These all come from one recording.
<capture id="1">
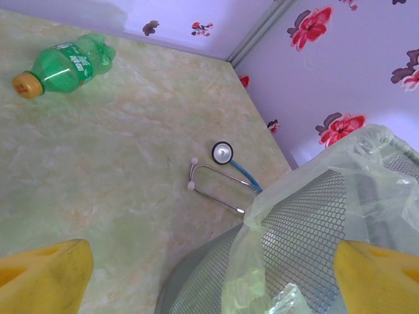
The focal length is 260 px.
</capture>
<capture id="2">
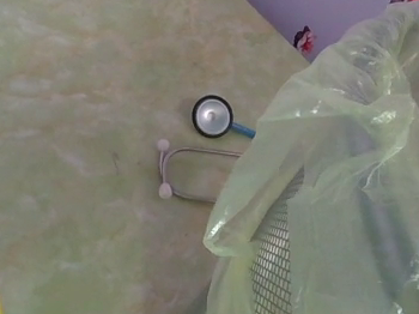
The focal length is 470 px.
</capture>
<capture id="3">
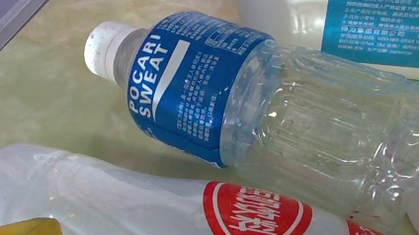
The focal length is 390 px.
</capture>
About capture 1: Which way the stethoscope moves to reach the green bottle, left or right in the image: left.
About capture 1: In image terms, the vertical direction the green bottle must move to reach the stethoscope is down.
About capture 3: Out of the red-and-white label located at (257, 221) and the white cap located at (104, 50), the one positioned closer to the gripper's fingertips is the red-and-white label.
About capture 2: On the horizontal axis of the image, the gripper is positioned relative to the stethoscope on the right.
